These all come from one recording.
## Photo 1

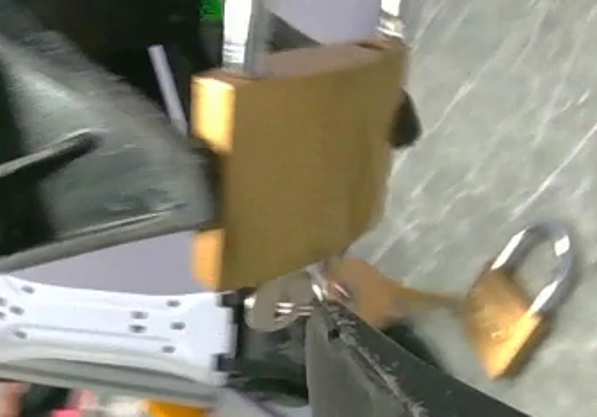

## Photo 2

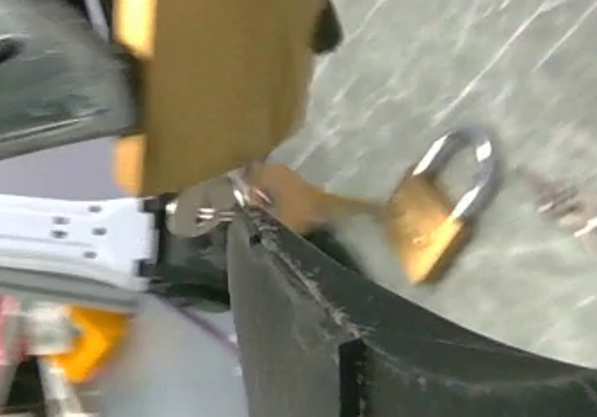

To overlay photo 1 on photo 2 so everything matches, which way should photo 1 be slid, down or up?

Up.

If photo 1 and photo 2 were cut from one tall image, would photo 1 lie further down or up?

Up.

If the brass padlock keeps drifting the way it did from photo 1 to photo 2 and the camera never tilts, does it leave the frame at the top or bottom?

Top.

